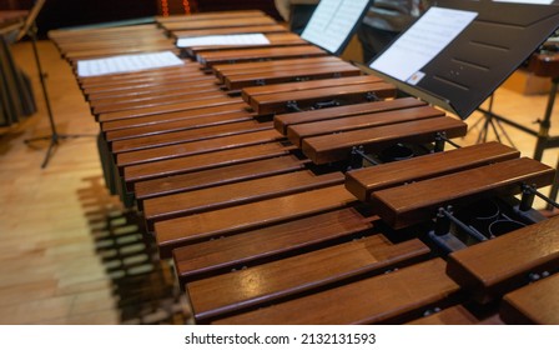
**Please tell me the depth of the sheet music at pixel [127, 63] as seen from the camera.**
About 268.4 centimetres.

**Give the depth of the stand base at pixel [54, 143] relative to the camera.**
About 375.3 centimetres.

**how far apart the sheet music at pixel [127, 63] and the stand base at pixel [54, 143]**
About 125.4 centimetres.

